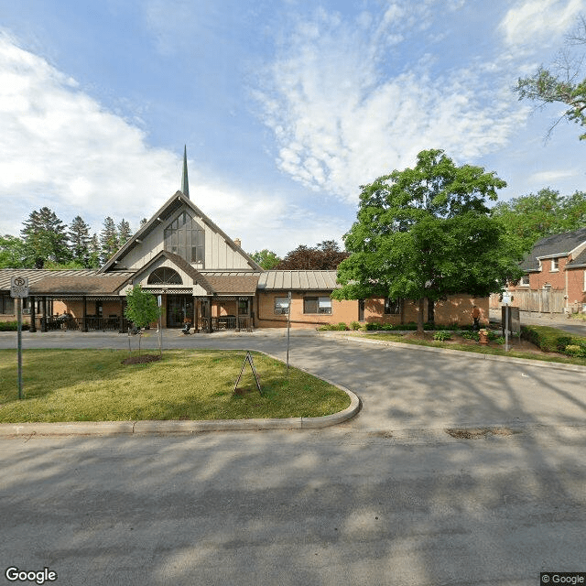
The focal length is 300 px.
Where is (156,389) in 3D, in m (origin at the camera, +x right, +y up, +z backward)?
(-3.62, -2.56, -7.96)

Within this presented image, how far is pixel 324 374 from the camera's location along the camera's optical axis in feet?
32.4

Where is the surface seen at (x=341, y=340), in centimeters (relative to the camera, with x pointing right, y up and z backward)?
(298, -287, -1830)

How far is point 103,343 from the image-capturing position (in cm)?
1698

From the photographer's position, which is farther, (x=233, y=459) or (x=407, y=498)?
(x=233, y=459)

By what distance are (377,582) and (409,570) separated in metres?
0.37

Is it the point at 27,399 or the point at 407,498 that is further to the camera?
the point at 27,399

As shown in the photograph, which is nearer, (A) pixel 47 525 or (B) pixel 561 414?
(A) pixel 47 525

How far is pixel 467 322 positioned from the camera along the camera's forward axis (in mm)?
24250

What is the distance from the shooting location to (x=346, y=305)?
79.4 ft

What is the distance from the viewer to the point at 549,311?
3256 centimetres

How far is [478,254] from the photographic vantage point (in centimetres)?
1541

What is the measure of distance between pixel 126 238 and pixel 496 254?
81.3 m

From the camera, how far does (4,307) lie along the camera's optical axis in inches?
995

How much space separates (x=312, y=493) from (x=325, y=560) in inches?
40.4

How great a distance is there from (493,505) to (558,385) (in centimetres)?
716

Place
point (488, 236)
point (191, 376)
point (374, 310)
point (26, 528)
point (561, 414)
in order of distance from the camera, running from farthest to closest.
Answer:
point (374, 310) → point (488, 236) → point (191, 376) → point (561, 414) → point (26, 528)

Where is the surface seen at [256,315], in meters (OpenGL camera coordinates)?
(-2.94, -1.83, -24.50)

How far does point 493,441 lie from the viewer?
5.46 meters

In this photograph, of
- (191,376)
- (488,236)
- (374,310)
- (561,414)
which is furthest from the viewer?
(374,310)

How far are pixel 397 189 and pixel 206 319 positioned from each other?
1540 centimetres

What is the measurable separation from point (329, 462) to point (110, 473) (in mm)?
3257

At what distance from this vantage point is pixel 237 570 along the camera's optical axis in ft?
9.25
